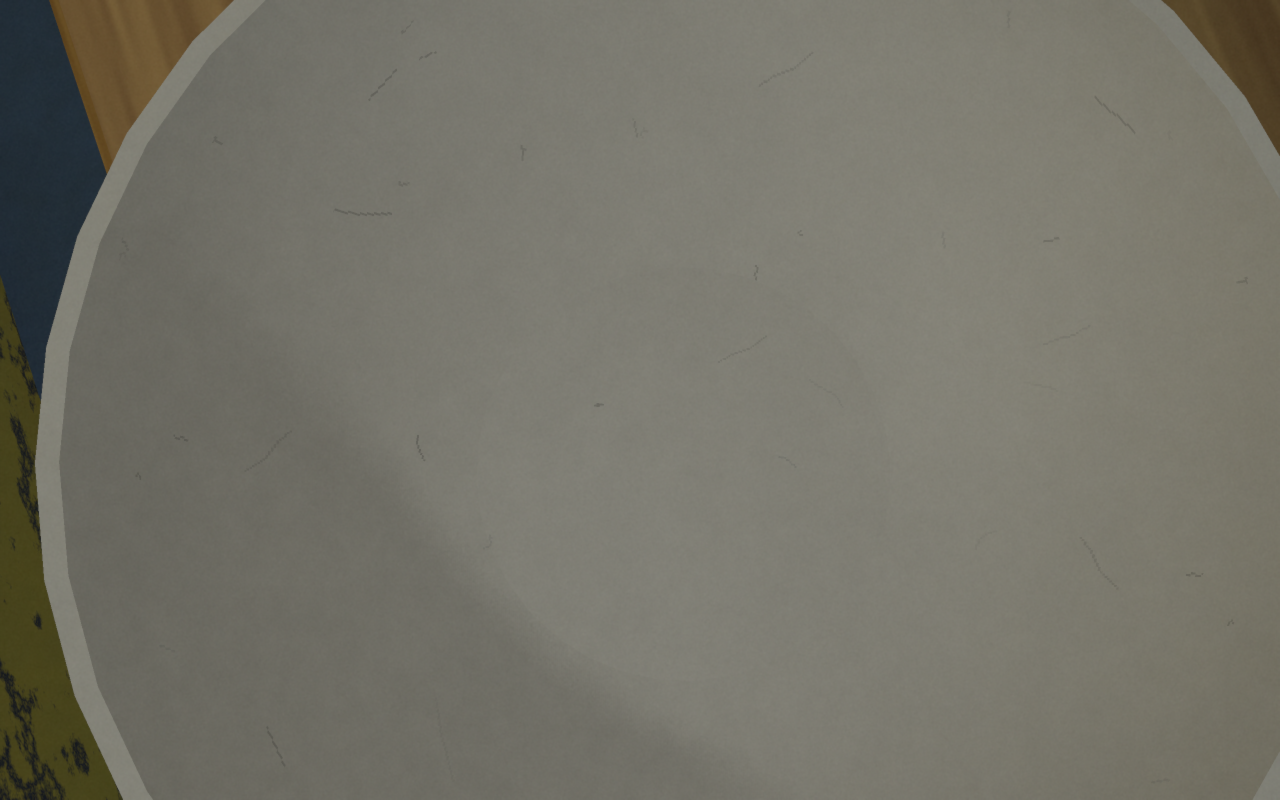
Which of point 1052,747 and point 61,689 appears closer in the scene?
point 1052,747

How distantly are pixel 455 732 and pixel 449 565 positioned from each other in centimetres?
2.7

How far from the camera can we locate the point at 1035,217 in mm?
228

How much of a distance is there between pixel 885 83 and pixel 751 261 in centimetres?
3.6

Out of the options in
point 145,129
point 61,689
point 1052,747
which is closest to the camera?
point 145,129

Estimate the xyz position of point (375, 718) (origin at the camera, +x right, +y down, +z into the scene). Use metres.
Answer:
(-0.040, 0.048, 0.221)

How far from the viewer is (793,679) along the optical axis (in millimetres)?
237

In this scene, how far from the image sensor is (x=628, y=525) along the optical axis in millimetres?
240

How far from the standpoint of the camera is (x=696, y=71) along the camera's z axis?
0.767ft

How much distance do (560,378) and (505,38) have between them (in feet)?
0.181

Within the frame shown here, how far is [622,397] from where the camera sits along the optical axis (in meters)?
0.242

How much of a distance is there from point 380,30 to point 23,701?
0.765 m

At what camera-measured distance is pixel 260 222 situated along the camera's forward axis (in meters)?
0.216

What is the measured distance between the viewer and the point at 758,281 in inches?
9.67

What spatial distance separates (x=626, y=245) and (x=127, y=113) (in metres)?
0.088

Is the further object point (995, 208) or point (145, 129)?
point (995, 208)

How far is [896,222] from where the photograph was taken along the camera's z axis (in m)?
0.240

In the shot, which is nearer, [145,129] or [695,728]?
[145,129]

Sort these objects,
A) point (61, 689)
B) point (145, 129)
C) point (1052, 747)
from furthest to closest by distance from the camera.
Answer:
point (61, 689) → point (1052, 747) → point (145, 129)

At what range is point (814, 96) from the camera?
23.4 cm

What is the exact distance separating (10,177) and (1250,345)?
1072 millimetres

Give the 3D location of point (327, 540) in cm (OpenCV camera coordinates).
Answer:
(-4.9, 2.2, 22.8)

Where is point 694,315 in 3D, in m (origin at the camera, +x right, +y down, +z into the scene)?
(0.009, -0.014, 0.245)
